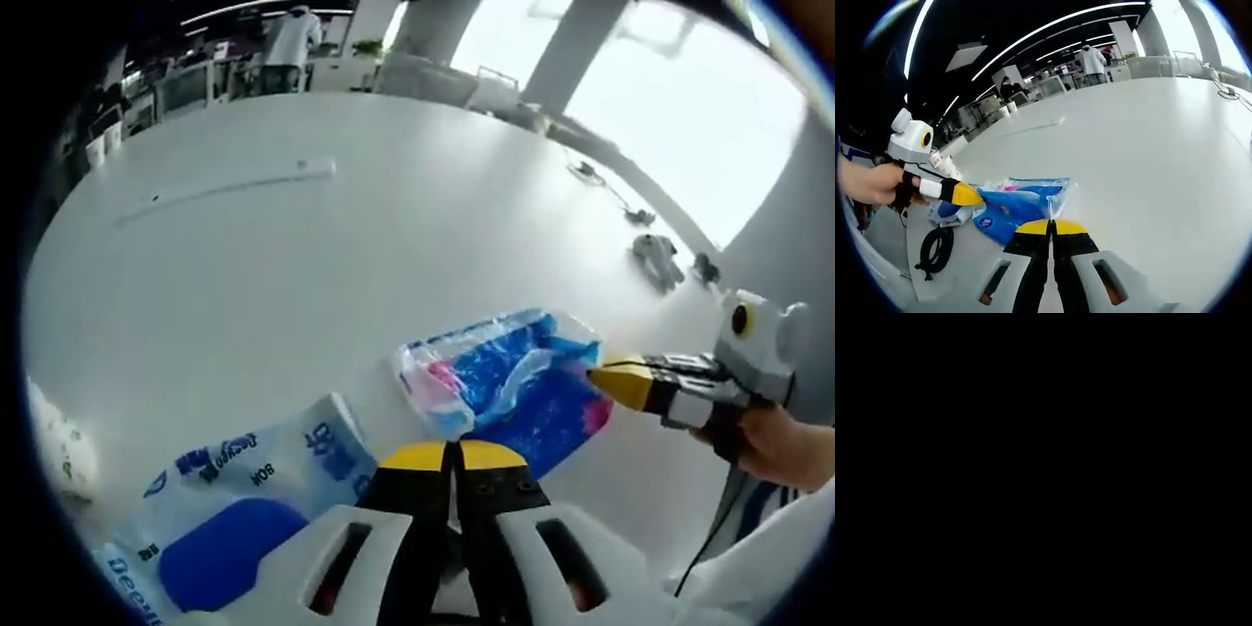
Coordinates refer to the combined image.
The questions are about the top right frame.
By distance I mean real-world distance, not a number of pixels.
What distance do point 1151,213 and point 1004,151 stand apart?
369 mm

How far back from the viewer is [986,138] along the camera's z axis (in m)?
0.676

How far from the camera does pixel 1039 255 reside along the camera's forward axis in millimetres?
60

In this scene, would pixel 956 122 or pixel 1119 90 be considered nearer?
pixel 1119 90

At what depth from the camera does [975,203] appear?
0.165m

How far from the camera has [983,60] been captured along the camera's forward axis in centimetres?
332.1

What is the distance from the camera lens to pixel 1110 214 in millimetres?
119

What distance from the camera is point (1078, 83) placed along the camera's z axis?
3.005 meters

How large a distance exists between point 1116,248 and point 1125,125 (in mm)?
228

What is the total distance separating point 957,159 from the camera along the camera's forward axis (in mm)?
620

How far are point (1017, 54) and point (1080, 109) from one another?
224.89 inches

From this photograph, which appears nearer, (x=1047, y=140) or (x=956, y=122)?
(x=1047, y=140)

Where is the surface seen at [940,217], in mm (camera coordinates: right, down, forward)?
(-230, 122, 200)

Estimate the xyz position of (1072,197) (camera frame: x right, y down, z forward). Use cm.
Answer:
(2.7, 4.5, 15.8)

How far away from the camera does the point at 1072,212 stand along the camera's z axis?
140 mm

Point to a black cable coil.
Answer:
[934,247]

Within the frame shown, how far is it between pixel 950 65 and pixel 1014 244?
12.825 feet
